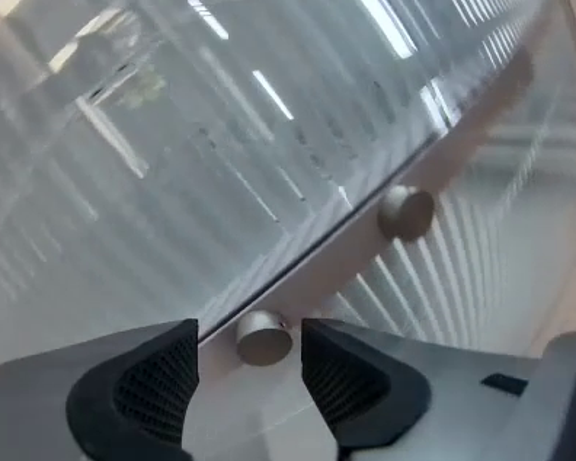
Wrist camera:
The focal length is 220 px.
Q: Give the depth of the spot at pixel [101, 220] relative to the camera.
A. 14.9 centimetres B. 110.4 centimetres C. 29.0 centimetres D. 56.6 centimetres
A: C.
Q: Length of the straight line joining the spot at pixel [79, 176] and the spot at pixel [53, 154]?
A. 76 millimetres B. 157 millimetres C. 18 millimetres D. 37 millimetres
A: A.
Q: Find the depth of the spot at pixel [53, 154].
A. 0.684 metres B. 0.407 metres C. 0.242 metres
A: C.
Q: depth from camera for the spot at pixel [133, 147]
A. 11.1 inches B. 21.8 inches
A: A.
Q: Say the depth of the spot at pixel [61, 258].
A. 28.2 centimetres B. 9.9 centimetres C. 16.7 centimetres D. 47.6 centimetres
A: A.
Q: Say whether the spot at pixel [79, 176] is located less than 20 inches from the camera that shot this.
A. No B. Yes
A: B.
